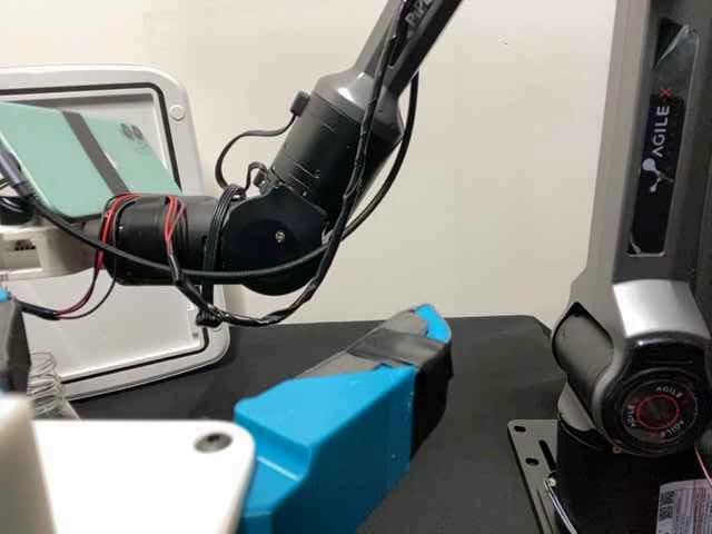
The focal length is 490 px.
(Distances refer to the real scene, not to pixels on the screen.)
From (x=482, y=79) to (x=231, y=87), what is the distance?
1.087 feet

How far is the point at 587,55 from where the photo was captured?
0.646m

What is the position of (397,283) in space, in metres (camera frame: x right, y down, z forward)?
(0.066, 0.022, 0.743)

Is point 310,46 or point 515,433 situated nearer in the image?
point 515,433

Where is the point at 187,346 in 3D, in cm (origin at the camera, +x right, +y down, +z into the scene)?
(-20.9, 9.8, 62.8)

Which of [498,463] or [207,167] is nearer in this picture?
[498,463]

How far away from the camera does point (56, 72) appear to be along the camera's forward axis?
504 millimetres

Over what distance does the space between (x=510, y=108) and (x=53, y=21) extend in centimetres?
59.8

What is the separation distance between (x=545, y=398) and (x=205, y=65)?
1.907 feet

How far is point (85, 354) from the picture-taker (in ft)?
1.928

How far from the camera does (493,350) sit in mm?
634

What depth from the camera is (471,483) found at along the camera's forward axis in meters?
0.410

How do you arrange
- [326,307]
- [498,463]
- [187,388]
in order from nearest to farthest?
[498,463] < [187,388] < [326,307]

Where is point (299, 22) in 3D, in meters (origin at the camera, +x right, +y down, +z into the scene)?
(-0.069, -0.314, 0.642)

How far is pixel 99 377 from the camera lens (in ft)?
1.931

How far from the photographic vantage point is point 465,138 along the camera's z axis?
0.680 meters

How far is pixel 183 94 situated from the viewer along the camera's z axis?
0.561m

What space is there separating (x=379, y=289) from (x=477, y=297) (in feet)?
0.484

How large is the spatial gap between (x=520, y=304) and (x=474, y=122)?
0.276 meters

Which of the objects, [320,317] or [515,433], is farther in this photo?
[320,317]

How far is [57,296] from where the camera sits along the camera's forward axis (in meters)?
0.565

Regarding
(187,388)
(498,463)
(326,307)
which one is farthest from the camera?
(326,307)

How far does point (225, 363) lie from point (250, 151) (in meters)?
0.292
